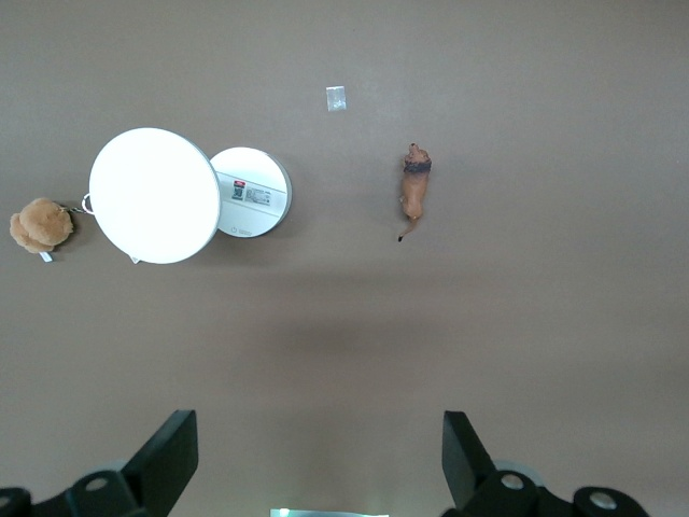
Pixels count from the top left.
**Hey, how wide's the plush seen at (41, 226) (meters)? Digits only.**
0.076

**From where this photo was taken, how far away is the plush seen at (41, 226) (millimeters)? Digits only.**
549

